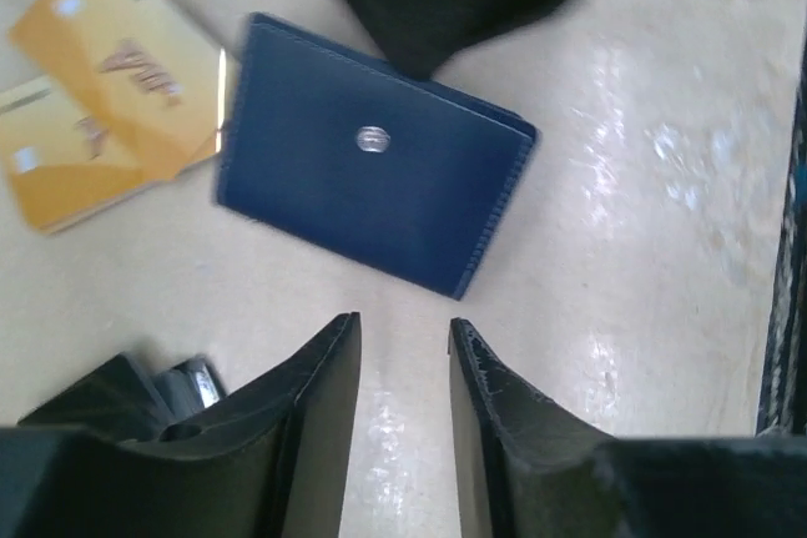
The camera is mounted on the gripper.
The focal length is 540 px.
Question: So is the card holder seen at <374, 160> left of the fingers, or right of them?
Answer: left

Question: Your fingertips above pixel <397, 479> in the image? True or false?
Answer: true

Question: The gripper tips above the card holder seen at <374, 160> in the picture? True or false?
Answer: false

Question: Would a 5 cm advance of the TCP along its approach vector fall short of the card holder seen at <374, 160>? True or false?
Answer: true

